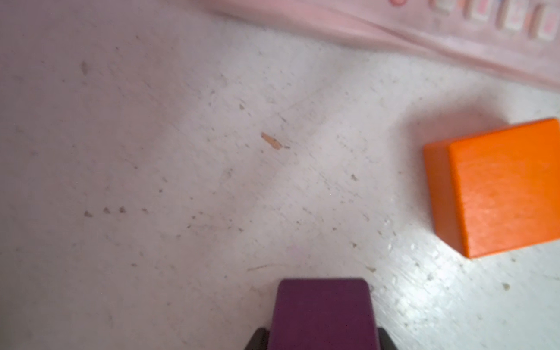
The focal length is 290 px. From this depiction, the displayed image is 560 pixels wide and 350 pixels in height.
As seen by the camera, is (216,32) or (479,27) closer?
(479,27)

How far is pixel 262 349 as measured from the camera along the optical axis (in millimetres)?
84

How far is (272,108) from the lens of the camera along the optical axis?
0.296 feet

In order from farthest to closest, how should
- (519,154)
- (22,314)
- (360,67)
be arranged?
1. (22,314)
2. (360,67)
3. (519,154)

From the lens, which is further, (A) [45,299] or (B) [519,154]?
(A) [45,299]

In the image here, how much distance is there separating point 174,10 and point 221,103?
2.9cm

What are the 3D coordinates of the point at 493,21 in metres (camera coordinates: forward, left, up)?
(0.068, -0.055, 0.037)

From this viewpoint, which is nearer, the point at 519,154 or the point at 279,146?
the point at 519,154

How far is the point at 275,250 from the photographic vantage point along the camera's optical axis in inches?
3.69

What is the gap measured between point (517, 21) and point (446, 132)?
0.100 ft

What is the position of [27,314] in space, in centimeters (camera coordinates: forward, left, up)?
(10.6, 8.2, -4.3)

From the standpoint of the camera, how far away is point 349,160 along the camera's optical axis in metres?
0.09

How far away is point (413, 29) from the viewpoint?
0.07 meters

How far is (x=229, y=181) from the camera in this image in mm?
94

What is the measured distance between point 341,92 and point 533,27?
0.05 m

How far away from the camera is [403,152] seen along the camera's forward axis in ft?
0.28

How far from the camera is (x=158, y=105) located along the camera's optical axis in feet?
0.31

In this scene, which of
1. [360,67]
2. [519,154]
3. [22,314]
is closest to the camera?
[519,154]

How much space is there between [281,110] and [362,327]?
0.207 feet

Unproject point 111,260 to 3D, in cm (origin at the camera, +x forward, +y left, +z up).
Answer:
(10.1, 5.3, -2.6)

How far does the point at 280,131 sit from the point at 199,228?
3.9 cm

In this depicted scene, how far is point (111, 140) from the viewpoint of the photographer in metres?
0.10

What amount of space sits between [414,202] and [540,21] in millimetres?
54
